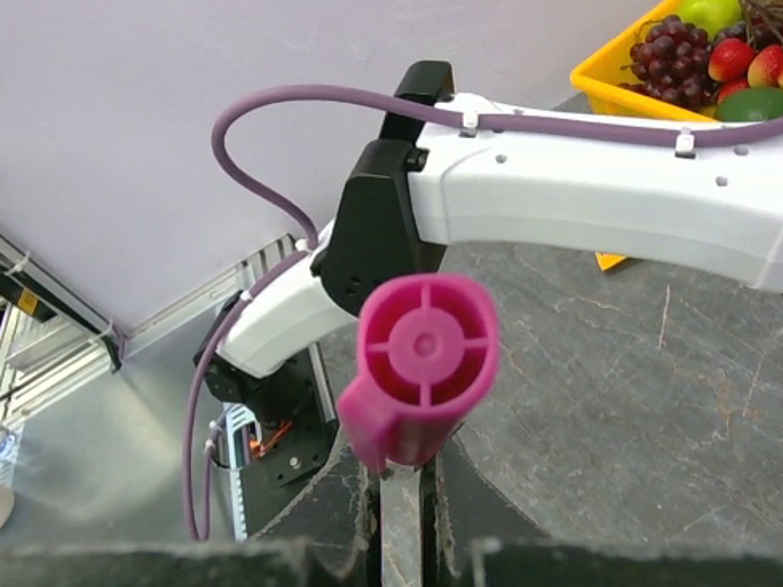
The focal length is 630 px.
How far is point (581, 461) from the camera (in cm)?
49.2
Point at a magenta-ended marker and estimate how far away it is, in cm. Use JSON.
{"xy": [427, 326], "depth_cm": 7.8}
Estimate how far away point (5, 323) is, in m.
1.131
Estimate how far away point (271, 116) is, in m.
0.781
